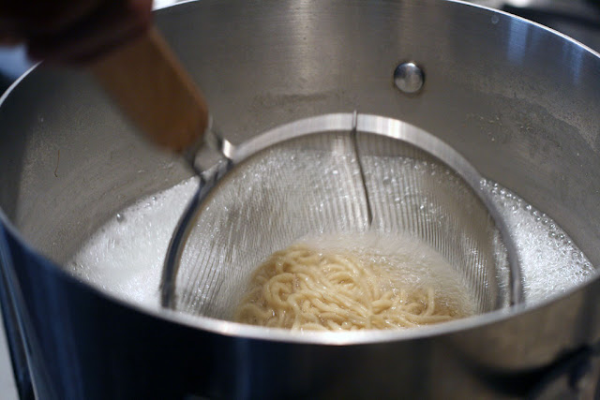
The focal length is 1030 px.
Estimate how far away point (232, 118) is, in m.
0.52
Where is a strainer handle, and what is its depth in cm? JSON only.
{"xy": [155, 91], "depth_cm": 36.3}
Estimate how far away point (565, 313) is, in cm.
33.8
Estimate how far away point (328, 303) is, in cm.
47.9
